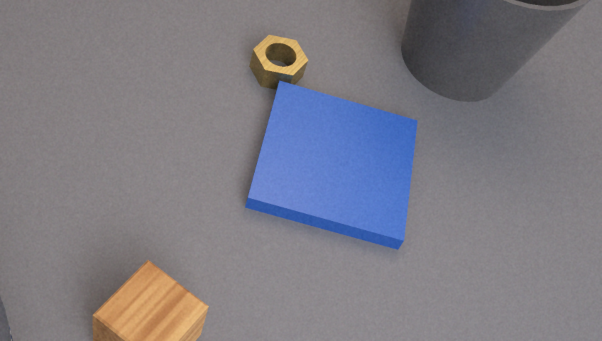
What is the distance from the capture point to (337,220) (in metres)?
0.351

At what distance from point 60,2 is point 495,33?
227 mm

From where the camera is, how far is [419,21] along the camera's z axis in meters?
0.400

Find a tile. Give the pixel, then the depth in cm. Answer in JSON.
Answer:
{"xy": [335, 165], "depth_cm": 36.9}

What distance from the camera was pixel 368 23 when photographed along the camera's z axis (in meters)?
0.446

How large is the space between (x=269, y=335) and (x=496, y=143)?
0.174m

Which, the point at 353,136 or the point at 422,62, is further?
the point at 422,62

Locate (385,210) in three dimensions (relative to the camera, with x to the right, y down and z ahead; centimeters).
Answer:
(4.0, 1.9, 36.0)

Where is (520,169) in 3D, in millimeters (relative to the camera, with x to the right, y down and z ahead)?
(118, -1, 406)

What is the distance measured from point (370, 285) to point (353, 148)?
0.236ft

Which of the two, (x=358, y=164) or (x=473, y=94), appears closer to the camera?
(x=358, y=164)

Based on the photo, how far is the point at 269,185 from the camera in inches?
13.93

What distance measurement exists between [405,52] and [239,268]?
0.169 m

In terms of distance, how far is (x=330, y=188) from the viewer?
1.183ft

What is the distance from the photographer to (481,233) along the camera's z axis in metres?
0.376

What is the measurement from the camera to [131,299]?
284 millimetres

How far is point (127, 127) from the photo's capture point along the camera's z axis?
366mm

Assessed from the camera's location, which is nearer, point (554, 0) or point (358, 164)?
point (358, 164)
